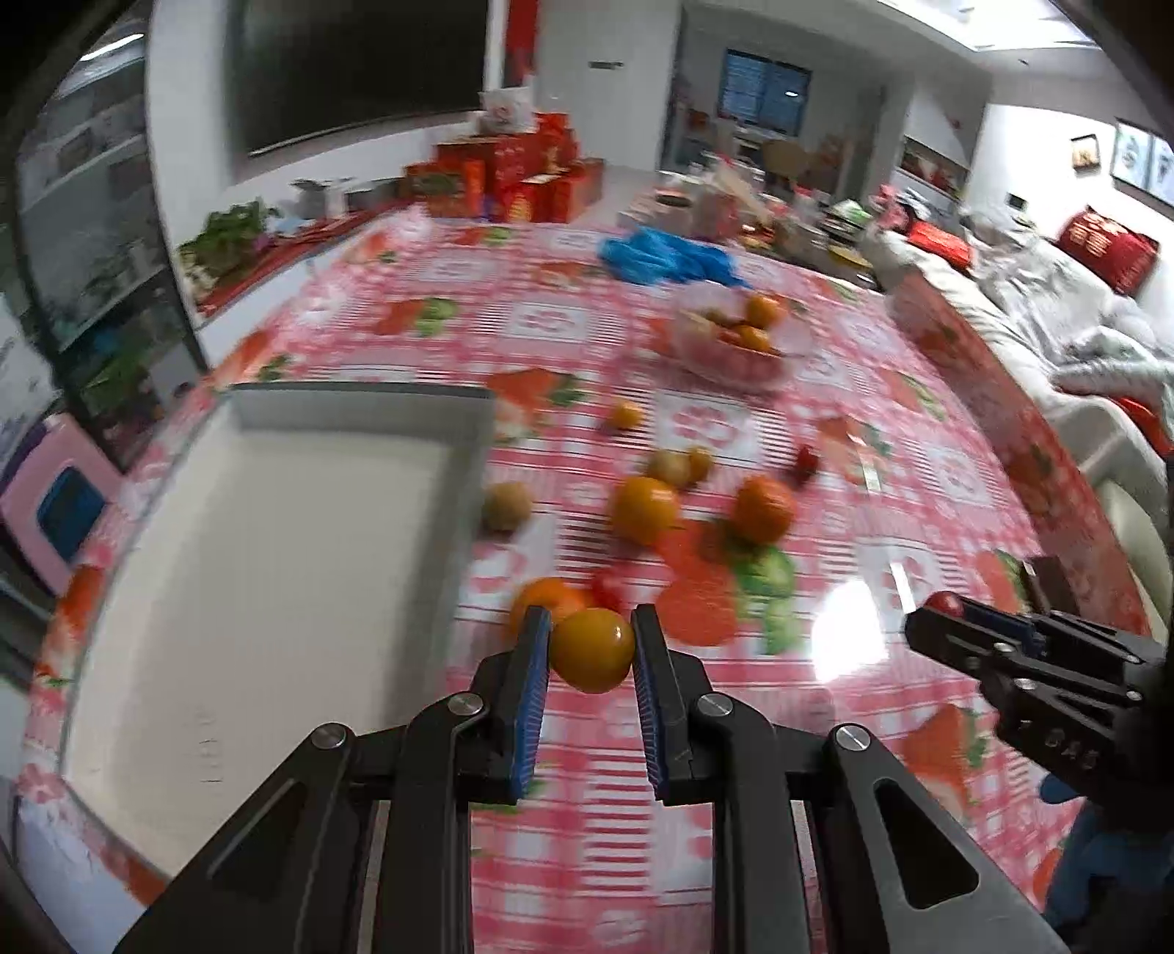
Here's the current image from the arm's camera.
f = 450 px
1. To put the red cherry tomato seen at (605,588) where the white tray seen at (283,594) is, should it go right or left in the photo?
left
2. Is the small orange fruit seen at (642,505) narrow enough for the fingers, given they open to 0.02 meters? Reply YES or NO.
NO
3. Quick one: in the image, is the small orange fruit seen at (642,505) right of the white tray seen at (283,594) or left of it?
right
